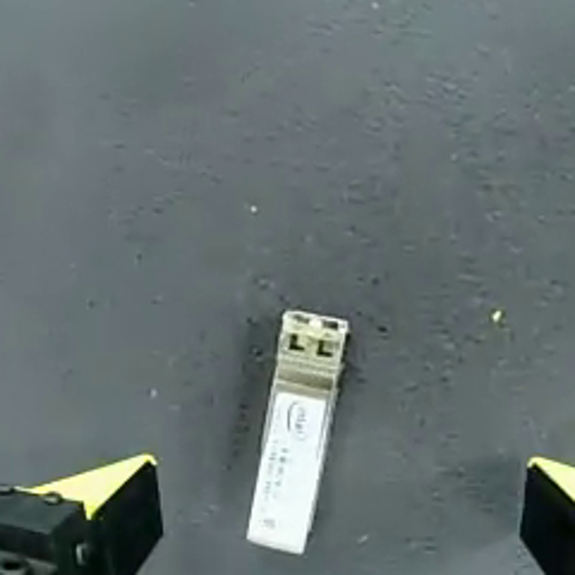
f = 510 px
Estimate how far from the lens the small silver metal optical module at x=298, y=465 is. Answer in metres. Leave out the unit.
0.105

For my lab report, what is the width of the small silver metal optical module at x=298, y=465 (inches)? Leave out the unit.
0.6

